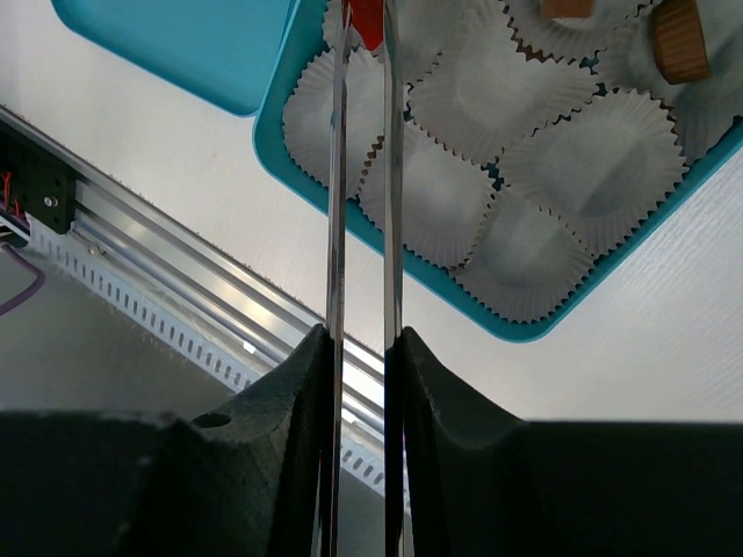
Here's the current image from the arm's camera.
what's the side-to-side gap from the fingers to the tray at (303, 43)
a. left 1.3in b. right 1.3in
a

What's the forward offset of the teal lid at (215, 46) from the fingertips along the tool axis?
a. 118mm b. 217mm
b

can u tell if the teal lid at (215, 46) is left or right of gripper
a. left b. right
a

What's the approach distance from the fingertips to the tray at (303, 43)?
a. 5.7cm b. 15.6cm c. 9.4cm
b

